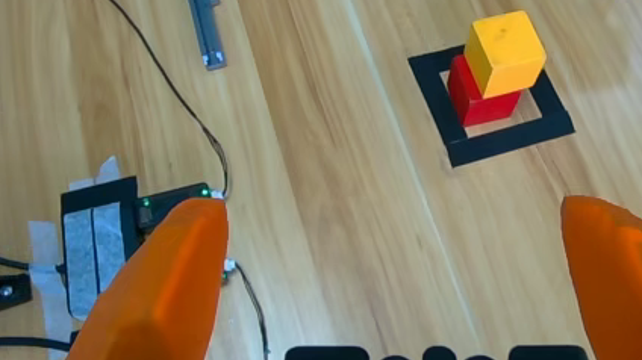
Toward the small matte yellow cube at pixel <504, 52>, the red cube at pixel <474, 111> must move in the image in this vertical direction: up.
To bring the red cube at pixel <474, 111> to the horizontal middle of the image, push it to the left.
